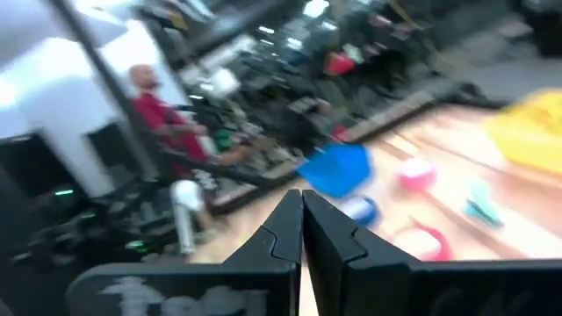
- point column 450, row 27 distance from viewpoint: 446.1 cm.
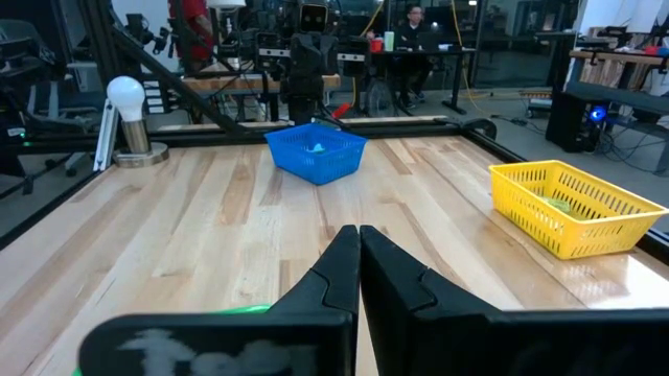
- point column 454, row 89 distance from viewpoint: 464.5 cm.
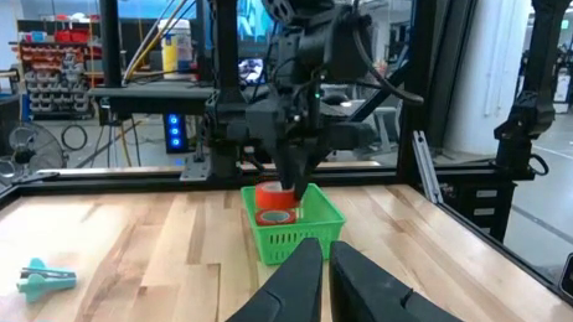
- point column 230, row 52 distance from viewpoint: 67.5 cm.
